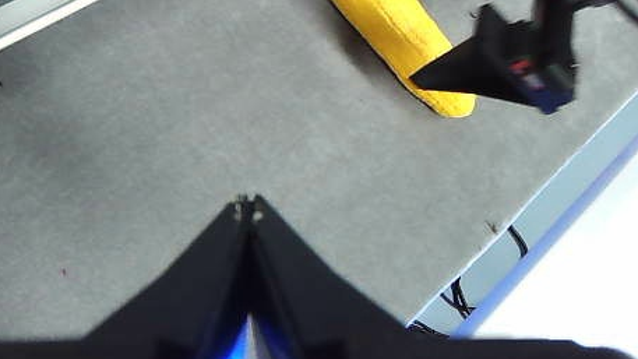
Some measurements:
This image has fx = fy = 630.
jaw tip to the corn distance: 32.2 centimetres
